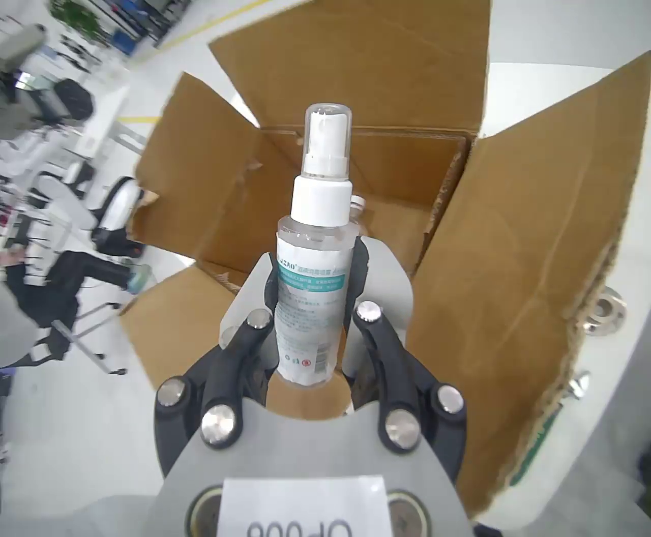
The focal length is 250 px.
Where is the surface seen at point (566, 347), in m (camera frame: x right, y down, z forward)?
(0.101, 0.034, 0.089)

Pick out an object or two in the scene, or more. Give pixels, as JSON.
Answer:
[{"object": "clear white-capped spray bottle", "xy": [312, 238]}]

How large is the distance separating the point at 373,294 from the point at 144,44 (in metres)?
6.505

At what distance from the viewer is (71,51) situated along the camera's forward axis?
3859 millimetres

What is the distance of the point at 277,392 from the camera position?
20.7 cm

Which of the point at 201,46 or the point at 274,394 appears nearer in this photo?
the point at 274,394

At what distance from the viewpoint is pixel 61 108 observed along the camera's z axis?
0.281 meters

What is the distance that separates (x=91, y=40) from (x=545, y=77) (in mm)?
6666

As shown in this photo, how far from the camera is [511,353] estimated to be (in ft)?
0.357

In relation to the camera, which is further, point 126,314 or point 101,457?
point 101,457

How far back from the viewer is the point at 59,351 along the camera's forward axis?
1.662 m

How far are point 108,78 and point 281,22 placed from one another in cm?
627.8

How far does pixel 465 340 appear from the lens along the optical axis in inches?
5.31

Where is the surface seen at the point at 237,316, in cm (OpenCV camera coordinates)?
(-2.9, 2.1, 9.2)

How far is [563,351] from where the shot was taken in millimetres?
90

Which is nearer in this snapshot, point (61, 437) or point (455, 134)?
point (455, 134)

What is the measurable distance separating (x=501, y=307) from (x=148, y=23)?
19.448 ft

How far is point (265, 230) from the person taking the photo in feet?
1.479
